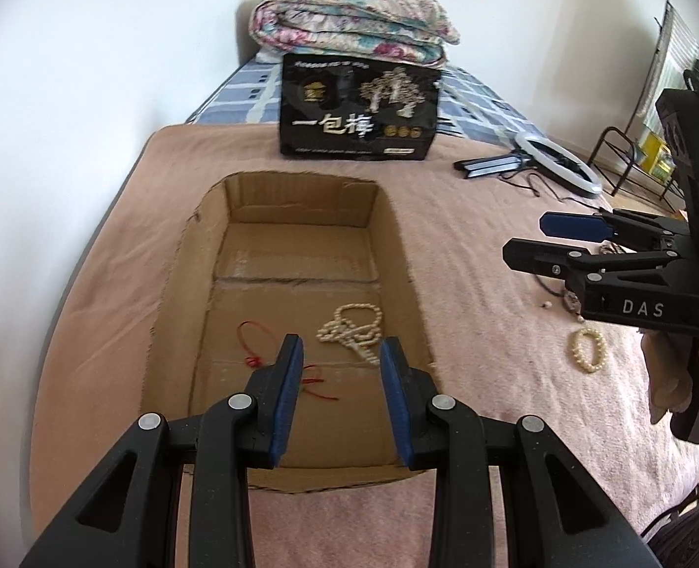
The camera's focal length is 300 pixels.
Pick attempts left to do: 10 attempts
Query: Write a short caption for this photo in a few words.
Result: Robot gripper above beads and red cord
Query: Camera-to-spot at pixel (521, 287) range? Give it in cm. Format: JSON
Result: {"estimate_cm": 31.5}
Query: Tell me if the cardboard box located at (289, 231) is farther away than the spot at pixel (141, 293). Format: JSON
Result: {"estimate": true}
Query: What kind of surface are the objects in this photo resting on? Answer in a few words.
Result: A bed with a pinkish blanket
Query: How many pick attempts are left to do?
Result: There are 10 attempts left to do.
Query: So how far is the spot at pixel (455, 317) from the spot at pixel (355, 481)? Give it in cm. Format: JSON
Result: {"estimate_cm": 18.8}
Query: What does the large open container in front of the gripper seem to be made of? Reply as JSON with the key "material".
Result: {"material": "cardboard"}
